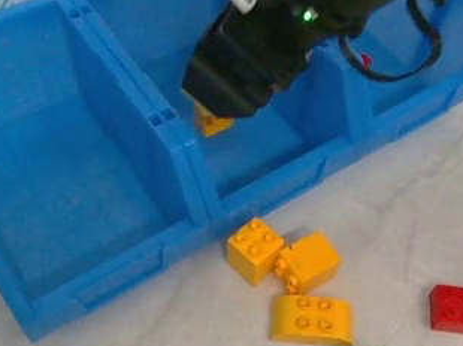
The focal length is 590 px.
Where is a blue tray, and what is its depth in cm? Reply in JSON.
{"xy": [48, 108], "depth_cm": 56.0}
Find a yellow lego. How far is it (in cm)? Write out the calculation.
Location: (303, 319)
Edges: (272, 316), (351, 323)
Size in pixels = √((351 − 272)² + (323 − 316)²) = 79 px
True size ≈ 6.0 cm
Depth = focal length × true size ÷ size in pixels = 590 × 6.0 ÷ 79 = 44.8 cm
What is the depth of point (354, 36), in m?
0.365
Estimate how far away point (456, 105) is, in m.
0.590
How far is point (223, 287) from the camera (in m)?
0.474
